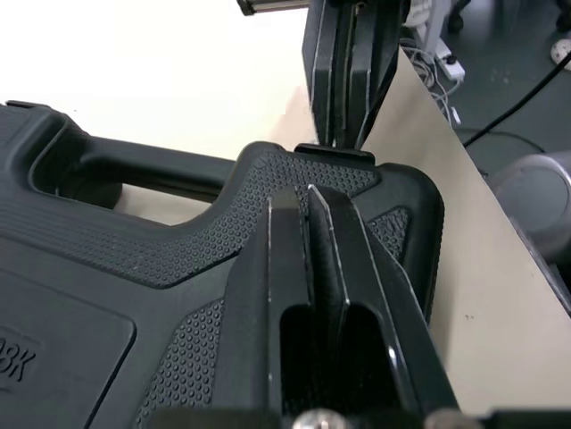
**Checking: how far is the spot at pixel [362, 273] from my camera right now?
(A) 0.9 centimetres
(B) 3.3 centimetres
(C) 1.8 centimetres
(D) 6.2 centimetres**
D

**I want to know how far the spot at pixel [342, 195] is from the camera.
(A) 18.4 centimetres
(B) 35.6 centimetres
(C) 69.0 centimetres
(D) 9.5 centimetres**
D

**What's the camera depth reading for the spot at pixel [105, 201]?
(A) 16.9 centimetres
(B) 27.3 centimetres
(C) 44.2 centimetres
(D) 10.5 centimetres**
A

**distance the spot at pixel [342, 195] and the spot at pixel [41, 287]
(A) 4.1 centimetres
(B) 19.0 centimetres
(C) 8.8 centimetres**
C

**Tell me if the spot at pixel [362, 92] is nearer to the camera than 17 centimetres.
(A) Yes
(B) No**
A

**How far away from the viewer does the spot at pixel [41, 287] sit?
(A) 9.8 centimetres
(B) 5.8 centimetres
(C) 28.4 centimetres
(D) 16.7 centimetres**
A

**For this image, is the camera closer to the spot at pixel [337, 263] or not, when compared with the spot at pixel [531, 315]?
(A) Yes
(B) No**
A

